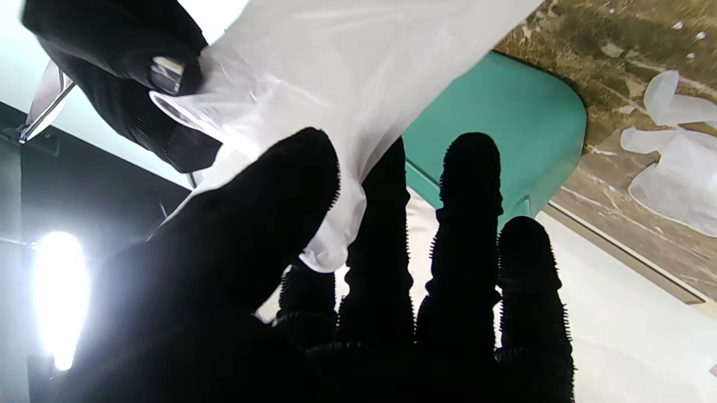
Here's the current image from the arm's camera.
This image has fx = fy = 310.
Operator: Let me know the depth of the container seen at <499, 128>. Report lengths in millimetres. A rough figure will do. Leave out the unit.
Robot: 265
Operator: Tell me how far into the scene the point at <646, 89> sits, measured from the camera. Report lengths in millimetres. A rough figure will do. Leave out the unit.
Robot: 216
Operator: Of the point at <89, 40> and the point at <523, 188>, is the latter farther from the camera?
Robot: Yes.
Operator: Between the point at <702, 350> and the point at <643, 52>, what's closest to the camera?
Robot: point at <643, 52>
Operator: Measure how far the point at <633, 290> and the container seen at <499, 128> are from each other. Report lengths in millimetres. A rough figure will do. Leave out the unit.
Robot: 420
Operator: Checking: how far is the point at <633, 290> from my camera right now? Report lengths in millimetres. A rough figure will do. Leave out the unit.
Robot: 474
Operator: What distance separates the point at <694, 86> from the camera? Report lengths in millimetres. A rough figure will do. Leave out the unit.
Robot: 189
